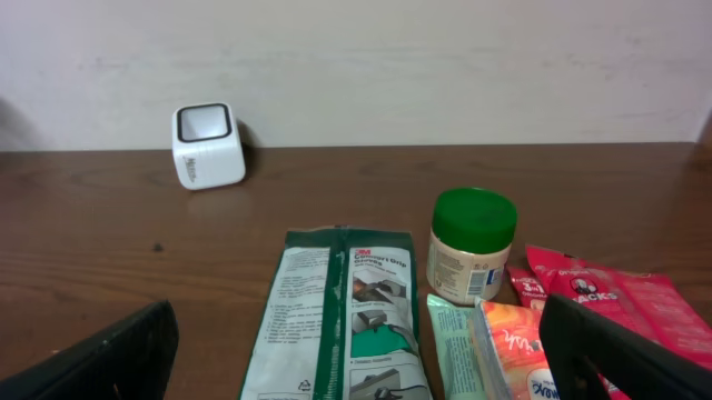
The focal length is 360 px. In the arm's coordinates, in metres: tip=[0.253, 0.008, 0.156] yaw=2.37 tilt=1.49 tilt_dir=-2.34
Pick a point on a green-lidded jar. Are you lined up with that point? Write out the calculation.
Green-lidded jar: at (475, 212)
Spot straight below the gripper: below the image
Offset right in the image: about 0.094 m
Offset up in the image: about 0.182 m
Image right, in the arm's axes = (cos(yaw), sin(yaw)) = (cos(2.37), sin(2.37)) = (-0.717, 0.697)
Image up, in the arm's axes = (-sin(yaw), cos(yaw)) = (-0.697, -0.717)
Move = offset right * image right + offset up * image up = 0.094 * (-0.717, 0.697) + 0.182 * (-0.697, -0.717) = (-0.194, -0.065) m
Target = tip + move = (0.253, 0.008) + (-0.194, -0.065) = (0.059, -0.057) m
Length of the move = sqrt((-0.194)^2 + (-0.065)^2) = 0.205 m
Lined up (within 0.02 m)? 0.205 >= 0.02, so no
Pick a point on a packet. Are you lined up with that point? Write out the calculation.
Packet: at (335, 350)
Spot straight below the gripper: below the image
Offset right in the image: about -0.020 m
Offset up in the image: about 0.109 m
Image right, in the arm's axes = (cos(yaw), sin(yaw)) = (cos(2.37), sin(2.37)) = (-0.717, 0.697)
Image up, in the arm's axes = (-sin(yaw), cos(yaw)) = (-0.697, -0.717)
Move = offset right * image right + offset up * image up = -0.020 * (-0.717, 0.697) + 0.109 * (-0.697, -0.717) = (-0.062, -0.092) m
Target = tip + move = (0.253, 0.008) + (-0.062, -0.092) = (0.191, -0.084) m
Length of the move = sqrt((-0.062)^2 + (-0.092)^2) = 0.111 m
Lined up (within 0.02 m)? 0.111 >= 0.02, so no
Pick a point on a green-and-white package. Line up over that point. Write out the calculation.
Green-and-white package: at (461, 373)
Spot straight below the gripper: below the image
Offset right in the image: about 0.064 m
Offset up in the image: about 0.085 m
Image right, in the arm's axes = (cos(yaw), sin(yaw)) = (cos(2.37), sin(2.37)) = (-0.717, 0.697)
Image up, in the arm's axes = (-sin(yaw), cos(yaw)) = (-0.697, -0.717)
Move = offset right * image right + offset up * image up = 0.064 * (-0.717, 0.697) + 0.085 * (-0.697, -0.717) = (-0.105, -0.016) m
Target = tip + move = (0.253, 0.008) + (-0.105, -0.016) = (0.148, -0.008) m
Length of the move = sqrt((-0.105)^2 + (-0.016)^2) = 0.106 m
Lined up before the move (within 0.02 m)? 0.106 >= 0.02, so no
